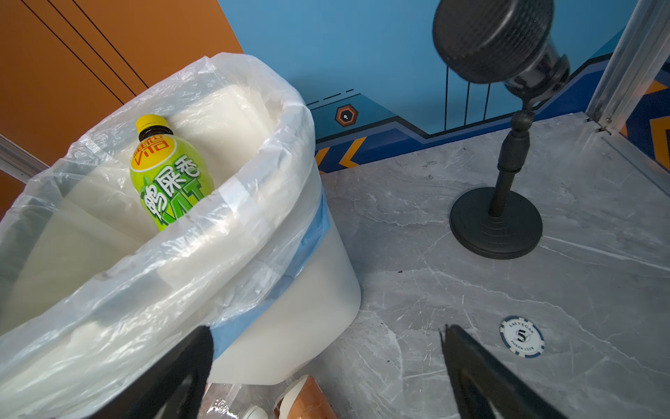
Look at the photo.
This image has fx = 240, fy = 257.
[request] If the poker chip seen at 520,333 is tapped gently on its left side as the camera sees it, so it shifts a bit, are the yellow-green bottle seen at 170,178 and the poker chip seen at 520,333 closer together or further apart afterwards?
[reply] further apart
[request] If air were blown at the yellow-green bottle seen at 170,178 from the photo's middle outward, which way would the yellow-green bottle seen at 170,178 be pushed, right or left?
[reply] left
[request] Is the horizontal gap from the poker chip seen at 520,333 to the right edge bigger than half the image width?
[reply] no
